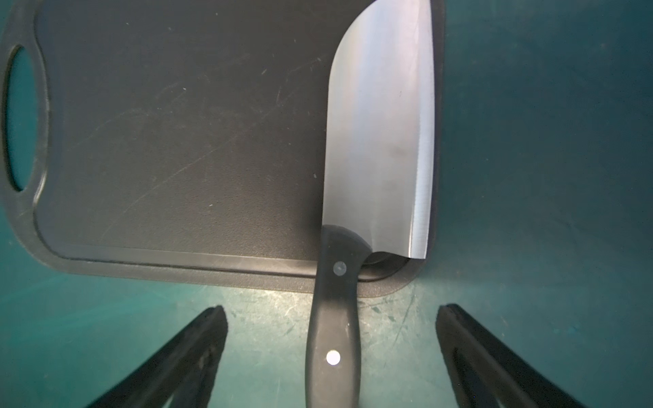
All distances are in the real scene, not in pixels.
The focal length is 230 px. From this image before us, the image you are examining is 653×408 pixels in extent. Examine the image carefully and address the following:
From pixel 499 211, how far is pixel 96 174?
0.28 m

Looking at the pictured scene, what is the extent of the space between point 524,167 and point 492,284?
0.07 metres

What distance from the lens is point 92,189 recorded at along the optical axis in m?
0.17

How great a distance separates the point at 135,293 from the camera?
167 millimetres

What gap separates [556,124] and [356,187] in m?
0.13

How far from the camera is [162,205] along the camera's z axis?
16.4 centimetres

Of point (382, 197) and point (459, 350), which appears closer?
point (459, 350)

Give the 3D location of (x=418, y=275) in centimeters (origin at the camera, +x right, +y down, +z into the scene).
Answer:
(6.1, 4.8, 15.0)

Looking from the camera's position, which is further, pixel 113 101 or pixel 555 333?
pixel 113 101

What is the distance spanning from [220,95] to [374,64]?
10.7cm

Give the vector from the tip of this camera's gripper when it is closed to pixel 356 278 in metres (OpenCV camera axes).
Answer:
(0.015, -0.004, 0.048)

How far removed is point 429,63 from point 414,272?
0.414 feet

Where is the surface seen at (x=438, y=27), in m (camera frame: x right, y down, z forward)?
(0.073, -0.103, 0.148)

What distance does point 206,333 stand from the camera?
0.263 ft

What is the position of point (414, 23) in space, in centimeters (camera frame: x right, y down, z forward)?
(5.7, -10.3, 14.6)

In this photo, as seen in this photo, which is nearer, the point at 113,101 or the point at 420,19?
the point at 420,19

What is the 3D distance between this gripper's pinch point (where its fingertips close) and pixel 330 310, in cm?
4.3

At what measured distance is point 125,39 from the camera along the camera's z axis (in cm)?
16.6

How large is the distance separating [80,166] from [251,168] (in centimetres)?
13.1

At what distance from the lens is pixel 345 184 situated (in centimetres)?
15.2

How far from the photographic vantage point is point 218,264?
161 mm

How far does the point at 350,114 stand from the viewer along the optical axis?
151 millimetres

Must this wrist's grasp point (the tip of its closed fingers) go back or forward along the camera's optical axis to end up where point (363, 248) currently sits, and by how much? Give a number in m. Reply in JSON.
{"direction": "forward", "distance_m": 0.053}

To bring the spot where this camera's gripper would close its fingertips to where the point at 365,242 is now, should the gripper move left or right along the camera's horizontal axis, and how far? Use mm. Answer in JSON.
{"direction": "right", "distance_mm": 21}

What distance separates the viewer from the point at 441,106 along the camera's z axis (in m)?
0.15
